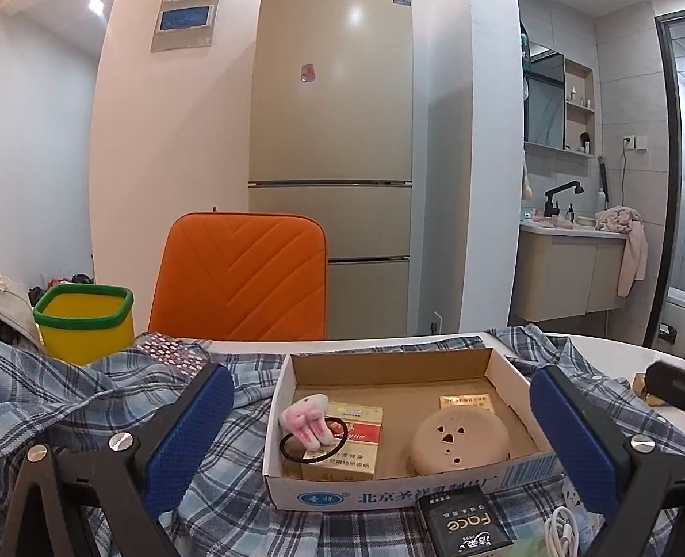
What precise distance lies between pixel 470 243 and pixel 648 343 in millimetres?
1383

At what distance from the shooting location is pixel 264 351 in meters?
0.485

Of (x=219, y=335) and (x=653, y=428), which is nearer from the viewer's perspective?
(x=653, y=428)

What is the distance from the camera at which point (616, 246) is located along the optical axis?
1.353 metres

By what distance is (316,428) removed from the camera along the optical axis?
0.868ft

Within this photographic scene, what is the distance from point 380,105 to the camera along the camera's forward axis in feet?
3.345

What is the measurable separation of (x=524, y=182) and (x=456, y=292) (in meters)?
0.530

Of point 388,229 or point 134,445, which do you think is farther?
point 388,229

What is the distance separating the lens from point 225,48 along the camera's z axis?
4.323 feet

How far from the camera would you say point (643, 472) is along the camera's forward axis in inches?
1.78

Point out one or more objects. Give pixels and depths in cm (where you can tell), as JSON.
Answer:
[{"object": "white cable", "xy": [562, 541]}, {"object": "pink plush hair tie", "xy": [307, 421]}, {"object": "blue plaid shirt", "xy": [92, 415], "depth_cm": 21.1}, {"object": "black pack", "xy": [465, 533], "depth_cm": 17.0}, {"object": "yellow tub", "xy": [84, 323], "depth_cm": 32.6}, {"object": "open cardboard box", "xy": [502, 369], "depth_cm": 35.8}]

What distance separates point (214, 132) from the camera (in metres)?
1.420

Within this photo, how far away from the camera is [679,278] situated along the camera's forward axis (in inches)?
76.41

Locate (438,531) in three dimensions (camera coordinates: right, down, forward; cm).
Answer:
(5.6, 16.3, 17.8)

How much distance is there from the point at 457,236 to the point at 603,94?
156.7 cm

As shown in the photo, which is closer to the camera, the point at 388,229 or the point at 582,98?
the point at 388,229

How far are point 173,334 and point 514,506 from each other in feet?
2.004

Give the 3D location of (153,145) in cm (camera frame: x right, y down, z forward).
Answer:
(-89.5, -59.6, 139.2)
